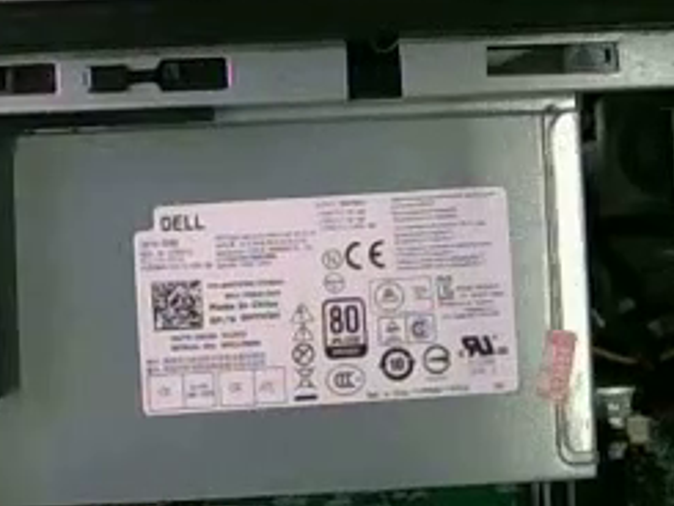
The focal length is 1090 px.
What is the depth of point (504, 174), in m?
0.22
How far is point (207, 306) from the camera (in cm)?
22.2
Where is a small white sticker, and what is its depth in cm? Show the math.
Pixel: (337, 298)
Edge pixels: (137, 312), (511, 291)
Size in pixels = √((511 - 137)² + (312 - 291)²) = 375 px
Physical size ≈ 7.7 cm
Distance = focal length · physical size / size in pixels = 1090 · 7.7 / 375 = 22.4 cm
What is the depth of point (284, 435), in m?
0.22
